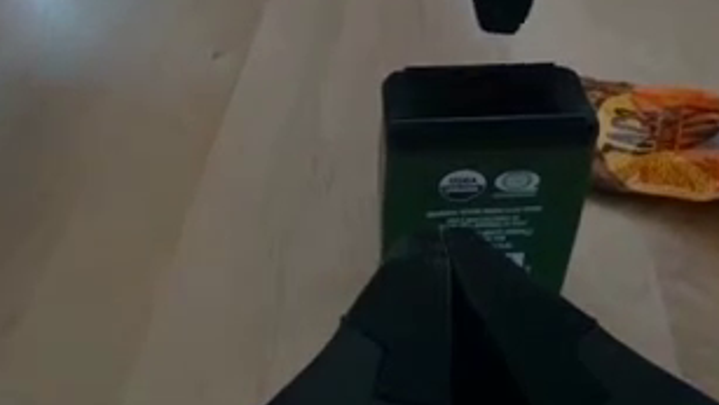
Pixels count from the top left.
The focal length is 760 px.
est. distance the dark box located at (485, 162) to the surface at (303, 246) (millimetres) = 96
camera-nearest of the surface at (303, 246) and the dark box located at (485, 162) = dark box located at (485, 162)
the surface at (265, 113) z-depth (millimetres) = 335
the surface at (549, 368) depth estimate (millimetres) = 67
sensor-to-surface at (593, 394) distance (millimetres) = 62
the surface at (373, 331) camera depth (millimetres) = 75
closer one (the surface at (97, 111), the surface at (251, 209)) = surface at (251, 209)
